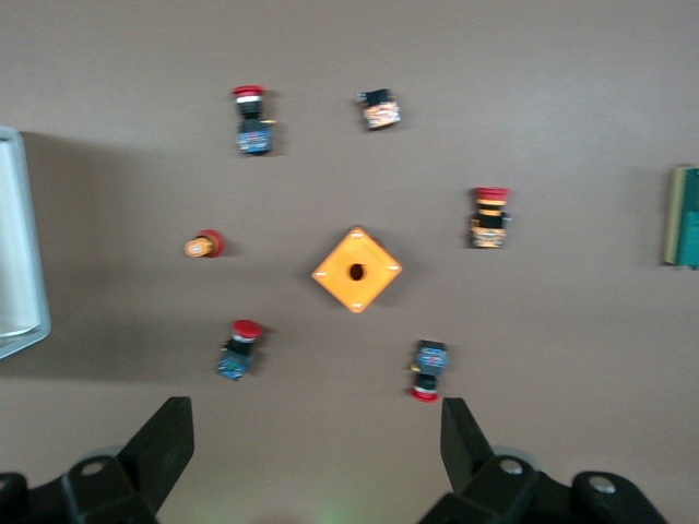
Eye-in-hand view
In this image, the depth of the load switch at [342, 271] is roughly 19.9 inches.
Between the point at [461, 338] and the point at [160, 437], the nearer to the camera turns out to be the point at [160, 437].
The real-world distance between the load switch at [342, 271] and the point at [425, 485] is approximately 14.5 inches.
Along the camera's viewing axis, the point at [362, 489] is 25.1 inches out.
